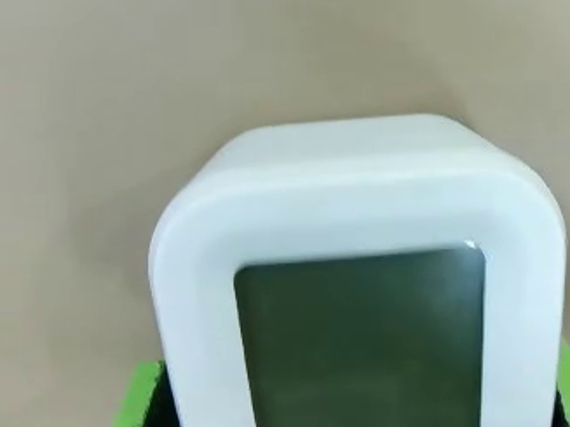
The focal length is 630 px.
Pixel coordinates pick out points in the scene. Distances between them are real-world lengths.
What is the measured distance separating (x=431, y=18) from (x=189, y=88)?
0.183 ft

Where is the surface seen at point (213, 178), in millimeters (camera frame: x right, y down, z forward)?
(-11, -5, 100)

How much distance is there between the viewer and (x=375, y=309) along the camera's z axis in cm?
10.2

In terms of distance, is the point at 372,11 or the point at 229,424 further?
the point at 372,11

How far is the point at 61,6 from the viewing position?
13.4cm

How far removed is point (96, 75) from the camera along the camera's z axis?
0.453ft

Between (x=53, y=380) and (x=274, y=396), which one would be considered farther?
(x=53, y=380)

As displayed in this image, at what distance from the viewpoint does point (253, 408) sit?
10.9 cm

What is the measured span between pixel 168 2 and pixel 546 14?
3.34 inches

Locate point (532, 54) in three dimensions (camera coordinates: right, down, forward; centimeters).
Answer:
(5.6, -3.5, 13.2)

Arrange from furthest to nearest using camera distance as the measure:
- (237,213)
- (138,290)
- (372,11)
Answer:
(138,290) > (372,11) > (237,213)

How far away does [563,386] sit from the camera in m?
0.114

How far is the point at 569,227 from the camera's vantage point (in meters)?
0.143

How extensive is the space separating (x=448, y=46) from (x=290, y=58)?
3.5cm

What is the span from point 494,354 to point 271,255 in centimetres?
4.3

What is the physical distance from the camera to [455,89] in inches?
5.32

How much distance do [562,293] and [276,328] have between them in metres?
0.049

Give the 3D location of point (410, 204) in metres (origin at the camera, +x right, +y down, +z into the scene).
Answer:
(0.019, -0.001, 0.097)

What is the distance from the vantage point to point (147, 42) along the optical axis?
0.444ft

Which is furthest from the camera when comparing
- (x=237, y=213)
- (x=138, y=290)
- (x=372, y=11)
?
(x=138, y=290)

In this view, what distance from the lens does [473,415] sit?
0.108m

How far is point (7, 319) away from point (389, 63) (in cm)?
11.9

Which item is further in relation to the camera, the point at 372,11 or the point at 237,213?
the point at 372,11
